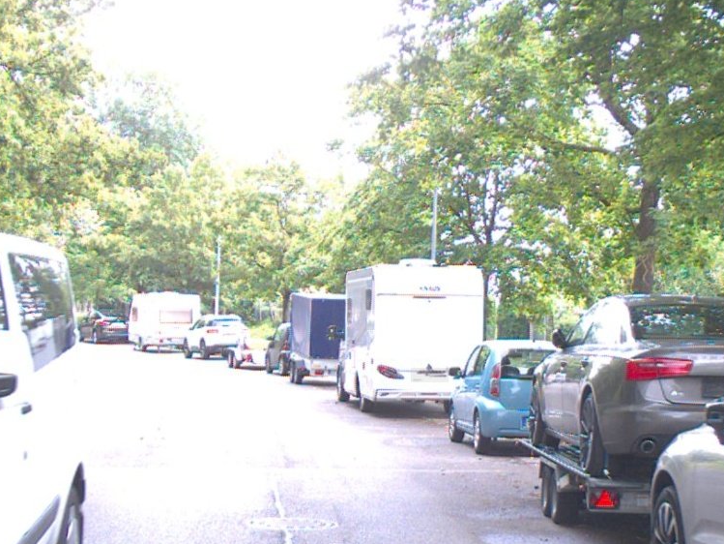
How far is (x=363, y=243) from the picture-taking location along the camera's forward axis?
46.0 metres

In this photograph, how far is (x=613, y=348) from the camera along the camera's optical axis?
1176cm

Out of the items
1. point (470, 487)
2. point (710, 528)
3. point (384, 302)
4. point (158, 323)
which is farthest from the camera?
point (158, 323)

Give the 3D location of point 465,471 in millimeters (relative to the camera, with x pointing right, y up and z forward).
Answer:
(1227, -2260, 18435)

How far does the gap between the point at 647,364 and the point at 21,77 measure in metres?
16.4

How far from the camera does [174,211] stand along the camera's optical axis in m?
78.1

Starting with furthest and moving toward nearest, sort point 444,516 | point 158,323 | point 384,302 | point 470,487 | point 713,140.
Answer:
point 158,323 → point 384,302 → point 713,140 → point 470,487 → point 444,516

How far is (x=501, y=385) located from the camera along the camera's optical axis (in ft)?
69.7

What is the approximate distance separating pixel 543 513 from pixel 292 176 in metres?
49.7

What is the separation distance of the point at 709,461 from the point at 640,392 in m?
3.15

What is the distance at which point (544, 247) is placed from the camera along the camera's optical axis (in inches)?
1570

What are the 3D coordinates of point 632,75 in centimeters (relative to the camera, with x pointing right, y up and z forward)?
(312, 215, 1797)

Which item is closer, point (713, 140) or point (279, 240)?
point (713, 140)

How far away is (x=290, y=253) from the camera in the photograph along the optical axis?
58.1 meters

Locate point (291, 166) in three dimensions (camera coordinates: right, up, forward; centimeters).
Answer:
(-283, 401, 6311)

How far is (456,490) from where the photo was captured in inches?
634

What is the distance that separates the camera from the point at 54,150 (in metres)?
26.5

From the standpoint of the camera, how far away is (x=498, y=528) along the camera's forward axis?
12.8 m

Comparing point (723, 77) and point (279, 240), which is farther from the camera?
point (279, 240)

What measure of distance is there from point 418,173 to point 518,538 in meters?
24.4

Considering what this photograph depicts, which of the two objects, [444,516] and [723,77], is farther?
[723,77]

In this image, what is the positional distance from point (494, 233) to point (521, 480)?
86.2 feet

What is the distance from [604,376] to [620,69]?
15.9 ft
